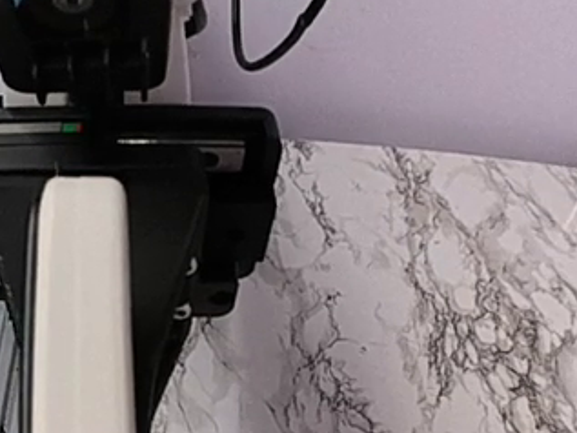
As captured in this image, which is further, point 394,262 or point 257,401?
point 394,262

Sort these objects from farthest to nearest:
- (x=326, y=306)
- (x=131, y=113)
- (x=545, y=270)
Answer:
(x=545, y=270)
(x=326, y=306)
(x=131, y=113)

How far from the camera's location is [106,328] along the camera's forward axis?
72mm

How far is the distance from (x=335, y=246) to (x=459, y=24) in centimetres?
33.7

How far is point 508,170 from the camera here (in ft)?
2.610

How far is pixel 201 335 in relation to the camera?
501 mm

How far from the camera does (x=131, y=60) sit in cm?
12.4

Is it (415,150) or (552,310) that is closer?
(552,310)

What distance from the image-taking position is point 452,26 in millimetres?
740

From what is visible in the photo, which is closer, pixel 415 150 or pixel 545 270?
pixel 545 270

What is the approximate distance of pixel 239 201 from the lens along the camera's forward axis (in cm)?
17.8

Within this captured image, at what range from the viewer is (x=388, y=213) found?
0.673 m

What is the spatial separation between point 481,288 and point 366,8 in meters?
0.340

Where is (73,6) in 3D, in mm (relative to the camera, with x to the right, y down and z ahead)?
(-36, -38, 102)

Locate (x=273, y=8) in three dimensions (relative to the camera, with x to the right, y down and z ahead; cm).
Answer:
(-1.1, -23.5, 68.7)

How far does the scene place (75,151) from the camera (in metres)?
0.148

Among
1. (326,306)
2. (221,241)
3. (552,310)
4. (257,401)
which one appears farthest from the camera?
(552,310)

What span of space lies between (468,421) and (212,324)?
0.230m

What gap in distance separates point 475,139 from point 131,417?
84.4 cm

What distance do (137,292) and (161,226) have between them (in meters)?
0.016

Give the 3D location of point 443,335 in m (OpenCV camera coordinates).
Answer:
(0.142, 0.105, 0.554)

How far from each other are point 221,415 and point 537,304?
354 millimetres

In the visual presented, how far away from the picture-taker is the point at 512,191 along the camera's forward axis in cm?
75.8
